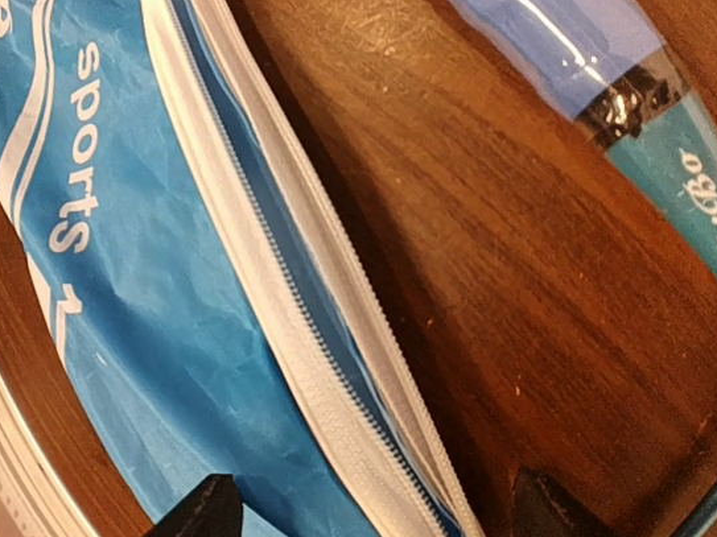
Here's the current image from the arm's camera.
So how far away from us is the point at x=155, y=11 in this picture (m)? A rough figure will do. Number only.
0.11
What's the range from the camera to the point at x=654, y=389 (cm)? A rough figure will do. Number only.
9
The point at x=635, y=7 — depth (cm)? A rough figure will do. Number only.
6
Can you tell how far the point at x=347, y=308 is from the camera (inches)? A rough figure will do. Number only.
4
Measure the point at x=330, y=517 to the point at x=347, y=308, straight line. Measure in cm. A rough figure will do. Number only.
5
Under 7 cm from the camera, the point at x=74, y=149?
no
